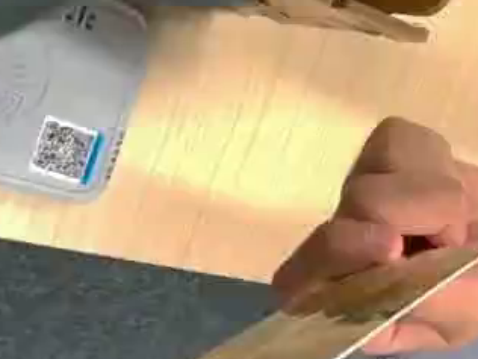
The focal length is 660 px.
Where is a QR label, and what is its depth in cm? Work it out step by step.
Location: (65, 143)
Opposite edges: (38, 142), (93, 160)
Apparent span = sqrt((93 - 38)^2 + (160 - 142)^2) = 58 px
Physical span ≈ 2.2 cm
Distance from the camera = focal length * physical span / apparent span = 660 * 2.2 / 58 = 25.0 cm
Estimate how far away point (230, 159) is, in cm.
33.9
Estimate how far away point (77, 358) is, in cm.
119.4
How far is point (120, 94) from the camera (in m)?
0.267
